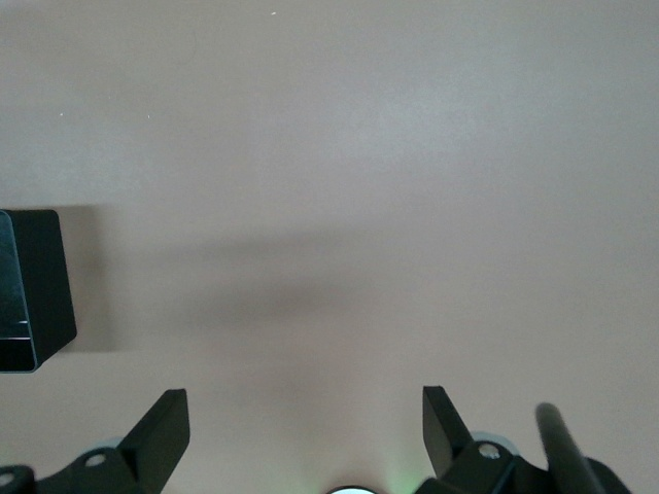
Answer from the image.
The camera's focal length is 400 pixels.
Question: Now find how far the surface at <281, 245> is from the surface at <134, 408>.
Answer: approx 0.402 m

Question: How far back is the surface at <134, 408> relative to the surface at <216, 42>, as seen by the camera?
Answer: The surface at <134, 408> is 0.123 m farther back.

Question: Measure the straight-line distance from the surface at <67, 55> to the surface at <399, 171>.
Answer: About 0.528 m.

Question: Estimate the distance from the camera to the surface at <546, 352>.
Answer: Maybe 0.636 m.

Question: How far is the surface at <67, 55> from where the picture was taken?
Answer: Roughly 0.593 m.

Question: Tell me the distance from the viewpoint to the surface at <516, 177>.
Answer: I'd estimate 0.589 m.

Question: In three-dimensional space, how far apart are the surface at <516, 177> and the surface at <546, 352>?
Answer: It's about 0.286 m.

